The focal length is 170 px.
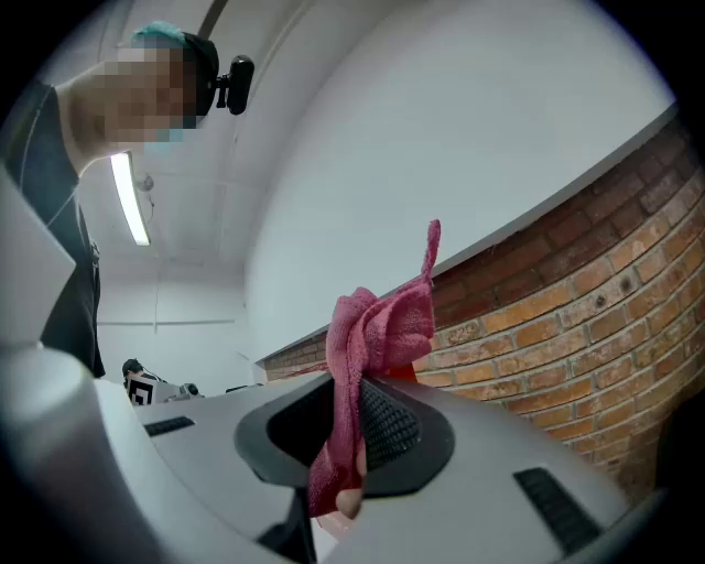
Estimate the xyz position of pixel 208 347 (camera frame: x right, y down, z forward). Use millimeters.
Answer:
(-1908, 823, 1771)

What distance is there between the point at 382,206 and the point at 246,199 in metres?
1.68

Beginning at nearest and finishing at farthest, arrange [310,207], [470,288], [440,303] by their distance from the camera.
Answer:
[470,288]
[440,303]
[310,207]

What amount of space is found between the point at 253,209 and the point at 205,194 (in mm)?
540

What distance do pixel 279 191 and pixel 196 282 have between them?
6.261ft

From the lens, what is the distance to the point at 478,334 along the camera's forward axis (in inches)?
14.41

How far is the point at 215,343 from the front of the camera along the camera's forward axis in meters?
1.84

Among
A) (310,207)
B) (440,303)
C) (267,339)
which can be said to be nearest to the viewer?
(440,303)

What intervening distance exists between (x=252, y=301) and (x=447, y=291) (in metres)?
2.00

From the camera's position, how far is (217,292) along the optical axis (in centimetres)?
203.1

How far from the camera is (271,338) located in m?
1.25

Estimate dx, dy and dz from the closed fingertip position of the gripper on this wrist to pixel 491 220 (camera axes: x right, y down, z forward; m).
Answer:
(0.270, -0.175, 0.135)

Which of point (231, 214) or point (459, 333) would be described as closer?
point (459, 333)

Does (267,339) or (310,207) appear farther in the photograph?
(267,339)

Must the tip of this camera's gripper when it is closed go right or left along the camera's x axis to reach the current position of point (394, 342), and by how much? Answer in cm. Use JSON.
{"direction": "right", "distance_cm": 3.6}

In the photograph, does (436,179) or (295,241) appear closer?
(436,179)

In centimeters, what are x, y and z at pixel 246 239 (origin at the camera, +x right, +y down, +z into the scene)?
(-135.6, -61.5, 192.4)

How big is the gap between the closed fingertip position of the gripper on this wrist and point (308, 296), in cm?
67.5

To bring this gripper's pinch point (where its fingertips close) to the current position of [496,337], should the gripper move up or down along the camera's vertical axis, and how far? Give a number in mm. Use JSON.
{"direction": "down", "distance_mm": 76}

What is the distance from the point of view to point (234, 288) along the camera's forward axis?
2189 millimetres

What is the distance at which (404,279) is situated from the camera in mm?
393

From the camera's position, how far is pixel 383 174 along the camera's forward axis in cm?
42.4

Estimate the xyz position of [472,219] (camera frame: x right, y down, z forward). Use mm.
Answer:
(238, -131, 270)

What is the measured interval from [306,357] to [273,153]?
1.68 meters

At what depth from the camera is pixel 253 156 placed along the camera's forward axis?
1.10 metres

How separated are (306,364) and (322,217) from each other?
3.147 ft

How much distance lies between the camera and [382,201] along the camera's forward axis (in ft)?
1.42
